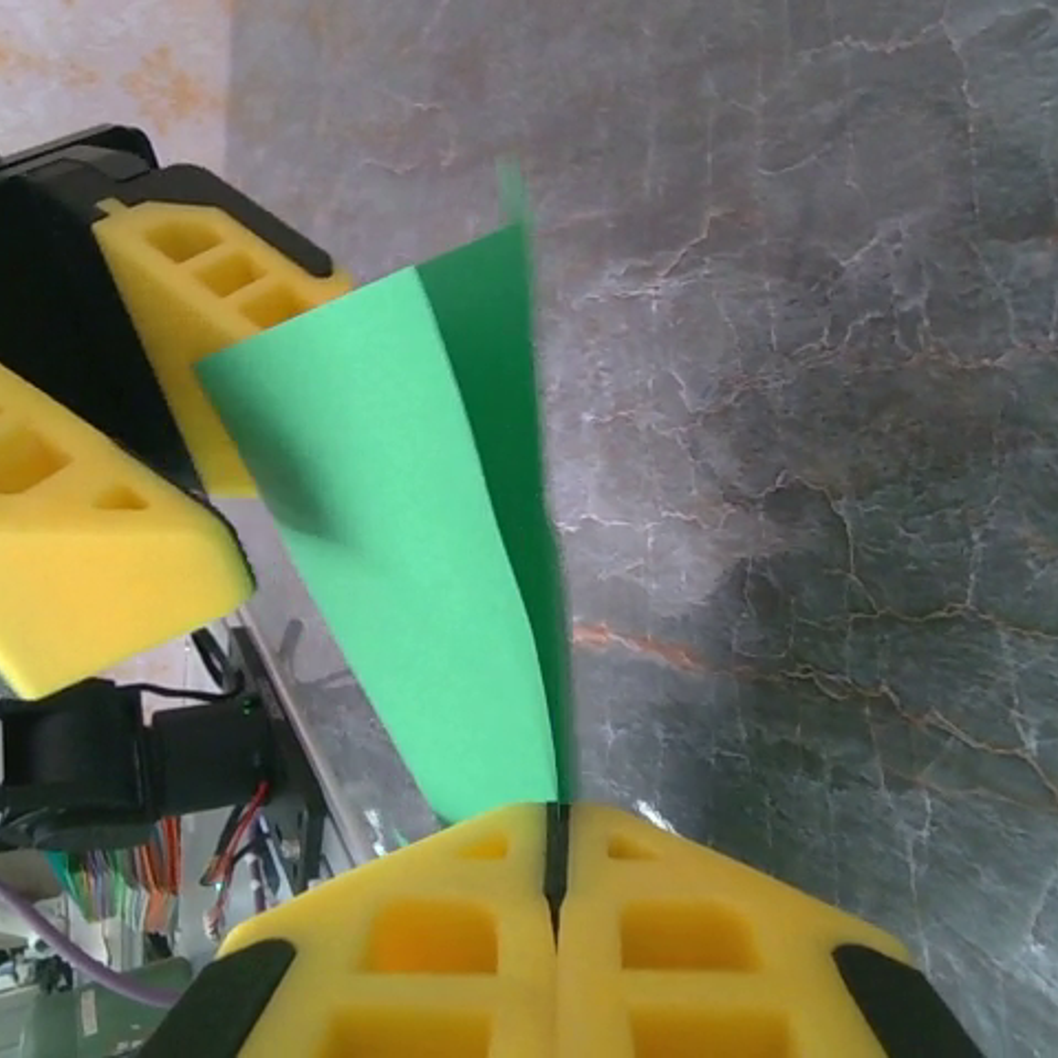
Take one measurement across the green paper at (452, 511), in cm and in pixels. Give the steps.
Physical span ≈ 4.4 cm
Edges: (345, 297), (545, 698)
Span in the image = √((545 − 345)² + (698 − 297)²) = 448 px
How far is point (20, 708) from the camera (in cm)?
43.9
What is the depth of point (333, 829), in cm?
43.5
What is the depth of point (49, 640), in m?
0.112
